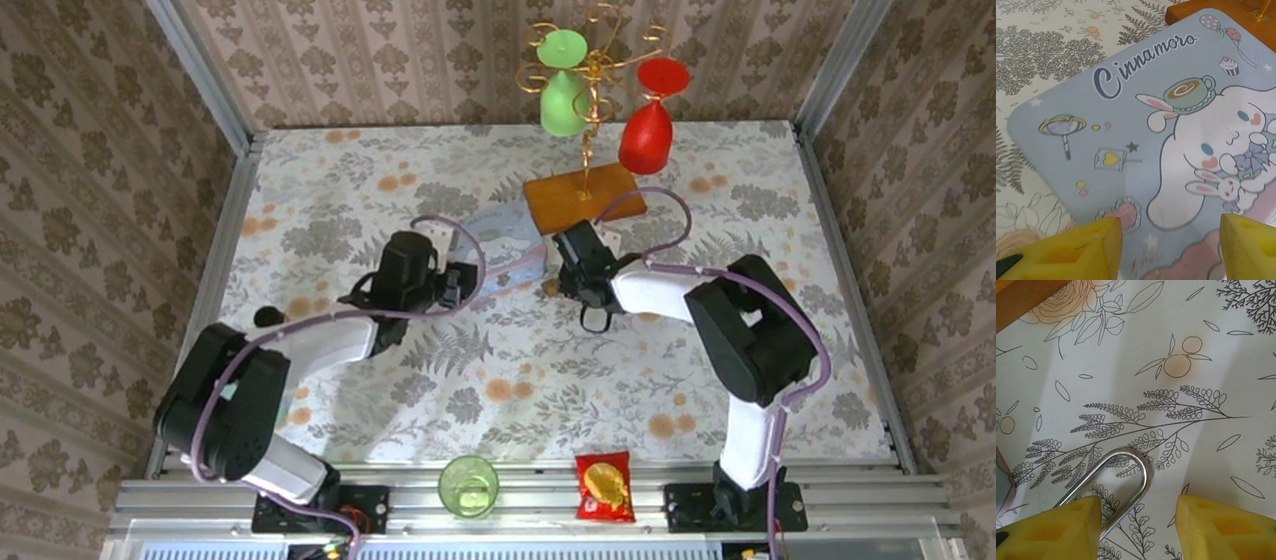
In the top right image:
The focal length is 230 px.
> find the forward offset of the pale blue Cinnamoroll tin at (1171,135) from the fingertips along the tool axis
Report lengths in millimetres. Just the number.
46
